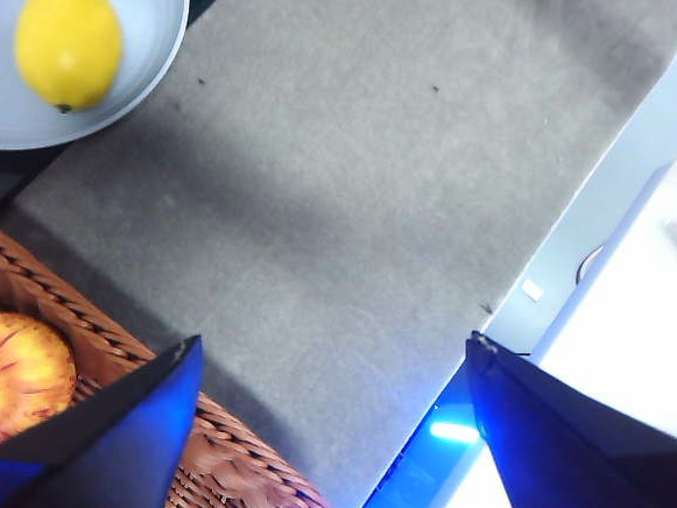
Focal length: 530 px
The distance from the camera to the lemon at 67,42 is 296 mm.
The distance from the camera to the spot at pixel 119,291 is 333 mm.
The distance from the camera to the plate at 154,34 is 355 mm.
The distance from the camera to the spot at pixel 309,463 is 90 mm.
The distance from the camera to the spot at pixel 354,280 is 354 mm.
The distance from the camera to the spot at pixel 552,107 is 399 mm.
